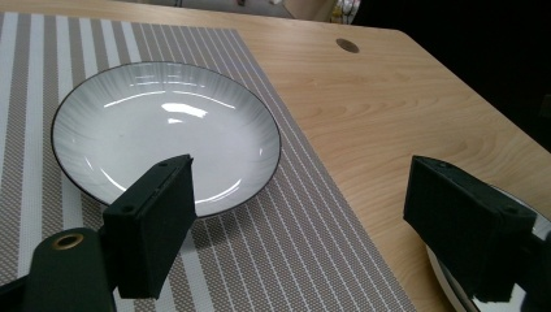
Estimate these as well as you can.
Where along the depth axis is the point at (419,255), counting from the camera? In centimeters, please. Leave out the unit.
26.2
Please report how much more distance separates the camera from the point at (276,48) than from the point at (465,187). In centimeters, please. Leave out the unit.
36.2
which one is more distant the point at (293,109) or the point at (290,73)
point at (290,73)
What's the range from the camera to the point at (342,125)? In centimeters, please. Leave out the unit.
36.0
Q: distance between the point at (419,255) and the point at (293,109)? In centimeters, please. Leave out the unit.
20.6
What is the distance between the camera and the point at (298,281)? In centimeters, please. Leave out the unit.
21.2
